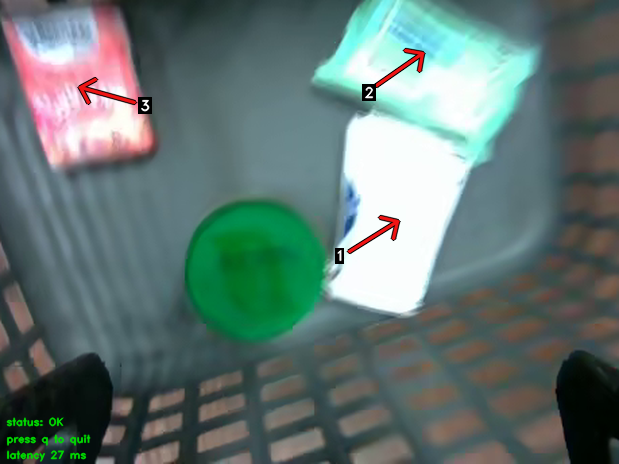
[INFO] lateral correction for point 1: Right 41 mm.
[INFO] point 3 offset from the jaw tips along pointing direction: 165 mm.
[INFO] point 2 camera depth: 280 mm.
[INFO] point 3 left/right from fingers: Left 134 mm.
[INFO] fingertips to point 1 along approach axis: 191 mm.
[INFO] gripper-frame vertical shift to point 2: Up 46 mm.
